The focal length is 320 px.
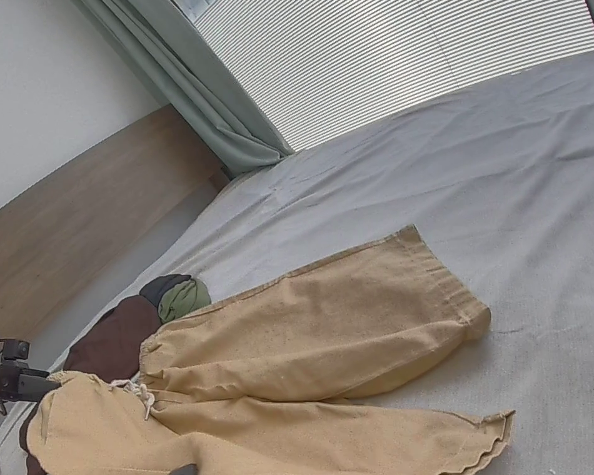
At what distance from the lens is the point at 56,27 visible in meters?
1.06

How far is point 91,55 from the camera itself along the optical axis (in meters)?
1.17

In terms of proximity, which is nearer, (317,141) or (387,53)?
(387,53)

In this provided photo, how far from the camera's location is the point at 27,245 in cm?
79.8

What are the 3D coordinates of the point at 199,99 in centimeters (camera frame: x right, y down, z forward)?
(-37.3, -58.7, 128.6)

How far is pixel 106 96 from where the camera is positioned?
3.883 feet

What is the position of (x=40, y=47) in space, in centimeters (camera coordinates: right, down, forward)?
(-96.7, -84.9, 98.8)

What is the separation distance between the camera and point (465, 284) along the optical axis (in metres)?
0.33

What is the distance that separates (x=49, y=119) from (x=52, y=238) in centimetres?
48.6

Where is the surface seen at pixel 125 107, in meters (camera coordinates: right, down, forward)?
(-0.697, -0.590, 1.243)

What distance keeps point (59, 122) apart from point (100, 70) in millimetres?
348

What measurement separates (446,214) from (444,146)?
0.914ft

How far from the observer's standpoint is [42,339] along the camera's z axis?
30.41 inches

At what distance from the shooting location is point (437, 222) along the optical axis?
0.46m

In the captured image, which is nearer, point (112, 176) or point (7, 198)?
point (7, 198)

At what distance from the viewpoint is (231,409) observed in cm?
30.0

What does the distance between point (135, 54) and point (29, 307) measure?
1.11 metres

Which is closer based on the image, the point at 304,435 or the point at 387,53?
the point at 304,435

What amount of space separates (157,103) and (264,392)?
57.35 inches

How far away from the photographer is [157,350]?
44.7cm

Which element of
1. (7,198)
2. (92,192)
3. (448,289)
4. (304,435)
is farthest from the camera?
(92,192)

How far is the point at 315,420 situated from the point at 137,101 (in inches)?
58.01

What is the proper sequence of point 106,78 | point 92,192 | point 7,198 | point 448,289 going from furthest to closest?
point 106,78 → point 92,192 → point 7,198 → point 448,289
